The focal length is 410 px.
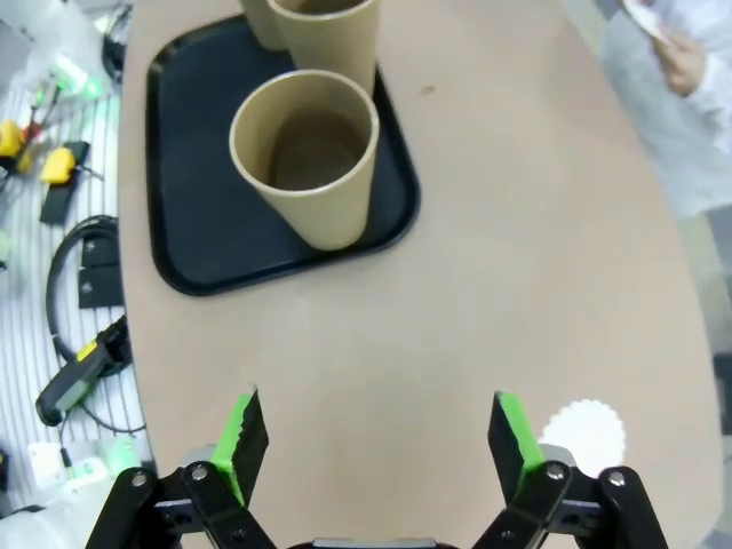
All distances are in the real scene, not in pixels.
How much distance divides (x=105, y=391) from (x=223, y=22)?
52.2 cm

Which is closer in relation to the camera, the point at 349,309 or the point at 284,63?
the point at 349,309

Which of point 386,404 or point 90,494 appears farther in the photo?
point 90,494

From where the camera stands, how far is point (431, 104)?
0.400 meters

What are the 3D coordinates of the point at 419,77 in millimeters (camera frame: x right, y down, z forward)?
(54, -226, 406)

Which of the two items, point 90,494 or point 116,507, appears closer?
point 116,507

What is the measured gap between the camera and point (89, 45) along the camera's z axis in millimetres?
525

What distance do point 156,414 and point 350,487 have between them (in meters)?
0.197

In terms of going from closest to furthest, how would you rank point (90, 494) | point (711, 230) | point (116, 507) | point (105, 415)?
point (116, 507) → point (90, 494) → point (105, 415) → point (711, 230)

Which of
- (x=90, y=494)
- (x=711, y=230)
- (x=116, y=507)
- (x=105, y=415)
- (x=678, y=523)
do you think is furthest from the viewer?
(x=711, y=230)

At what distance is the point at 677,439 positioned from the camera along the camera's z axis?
333 mm

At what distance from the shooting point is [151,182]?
14.96 inches

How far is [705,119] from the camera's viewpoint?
406 millimetres

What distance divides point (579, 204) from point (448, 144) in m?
0.146

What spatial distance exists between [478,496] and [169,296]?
346 mm

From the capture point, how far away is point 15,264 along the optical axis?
0.538 meters

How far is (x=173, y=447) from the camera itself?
0.346 meters

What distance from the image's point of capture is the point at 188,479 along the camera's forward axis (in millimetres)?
94

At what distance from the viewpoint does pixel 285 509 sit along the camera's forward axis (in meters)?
0.337

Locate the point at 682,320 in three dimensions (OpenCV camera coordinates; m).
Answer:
(0.336, 0.036, 0.355)

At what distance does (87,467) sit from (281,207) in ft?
1.626

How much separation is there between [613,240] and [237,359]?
0.386m

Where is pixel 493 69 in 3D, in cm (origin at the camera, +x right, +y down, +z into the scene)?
(14.0, -24.5, 40.8)
